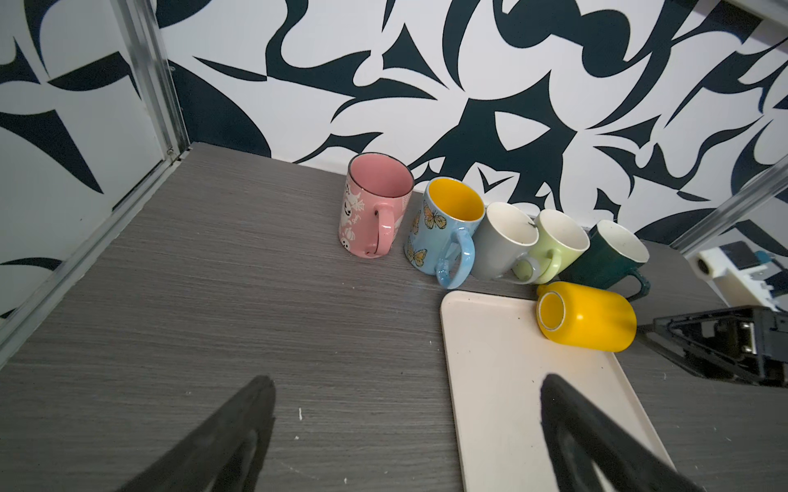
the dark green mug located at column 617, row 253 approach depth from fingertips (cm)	29.2
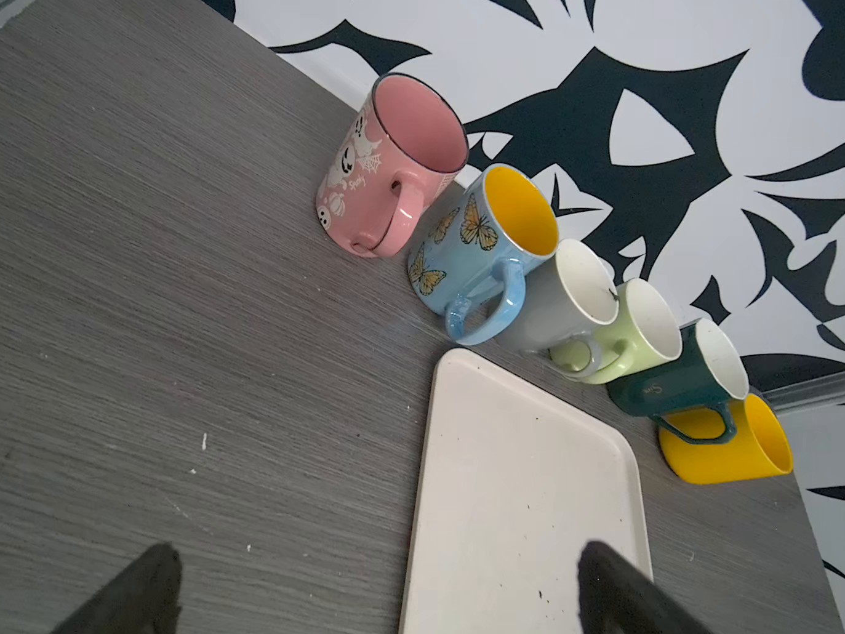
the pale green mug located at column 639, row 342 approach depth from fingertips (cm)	27.7
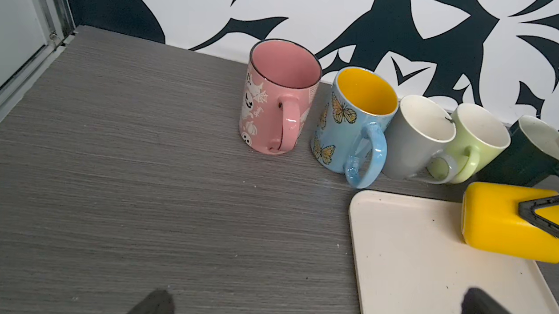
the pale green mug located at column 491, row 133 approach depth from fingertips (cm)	33.8
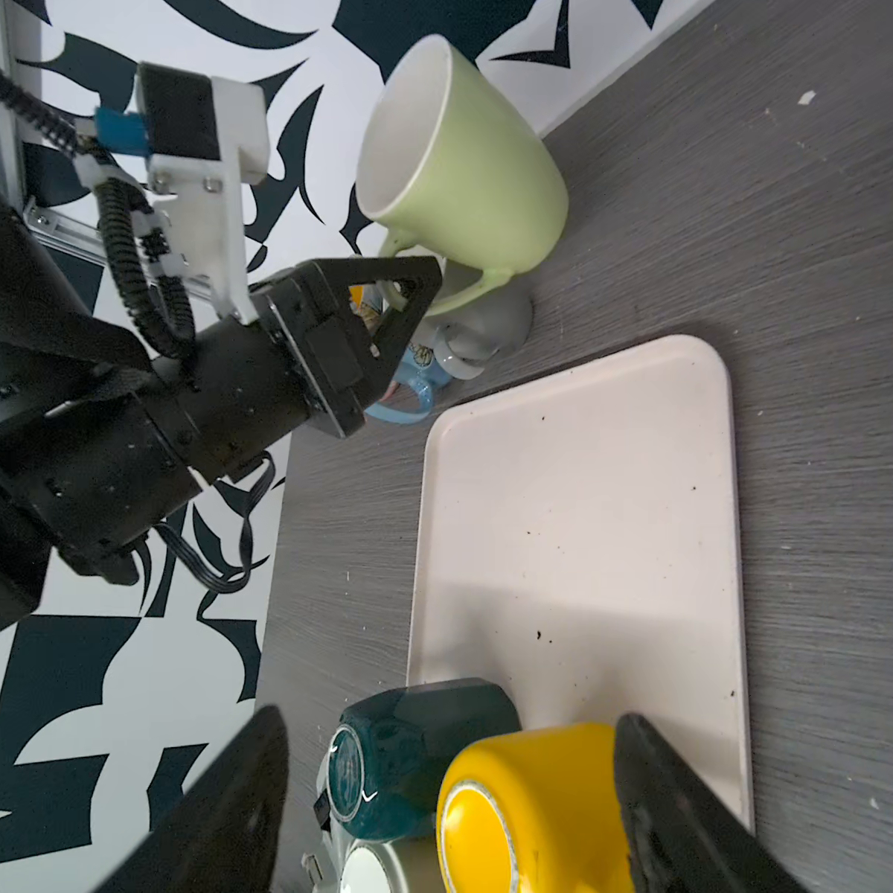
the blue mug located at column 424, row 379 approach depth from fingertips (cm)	37.3
